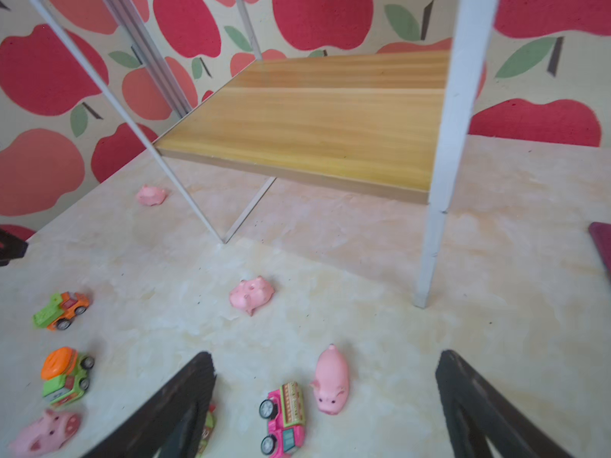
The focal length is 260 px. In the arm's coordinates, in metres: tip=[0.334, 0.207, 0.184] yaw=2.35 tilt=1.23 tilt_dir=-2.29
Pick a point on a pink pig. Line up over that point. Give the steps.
Pink pig: pixel (330, 384)
Going straight down, the gripper lands at: (364, 426)
Offset right in the picture ≈ -0.025 m
Offset up in the picture ≈ 0.026 m
Picture right, in the arm's axes = (cos(yaw), sin(yaw)) = (cos(2.35), sin(2.35)) = (-0.703, 0.711)
Picture up, in the arm's axes = (-sin(yaw), cos(yaw)) = (-0.711, -0.703)
Move = offset right · picture right + offset up · picture up = -0.025 · (-0.703, 0.711) + 0.026 · (-0.711, -0.703) = (-0.001, -0.036) m
New position = tip + move = (0.334, 0.207) + (-0.001, -0.036) = (0.333, 0.171) m
Distance to move = √((-0.001)² + (-0.036)²) = 0.036 m
Already lined up (within 0.02 m)? 0.036 ≥ 0.02, so no
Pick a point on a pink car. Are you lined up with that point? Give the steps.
Pink car: pixel (282, 409)
Going straight down, the gripper lands at: (364, 426)
Offset right in the picture ≈ -0.067 m
Offset up in the picture ≈ 0.010 m
Picture right, in the arm's axes = (cos(yaw), sin(yaw)) = (cos(2.35), sin(2.35)) = (-0.703, 0.711)
Picture up, in the arm's axes = (-sin(yaw), cos(yaw)) = (-0.711, -0.703)
Move = offset right · picture right + offset up · picture up = -0.067 · (-0.703, 0.711) + 0.010 · (-0.711, -0.703) = (0.040, -0.055) m
New position = tip + move = (0.334, 0.207) + (0.040, -0.055) = (0.374, 0.152) m
Distance to move = √(0.040² + (-0.055)²) = 0.068 m
Lined up (within 0.02 m)? 0.068 ≥ 0.02, so no
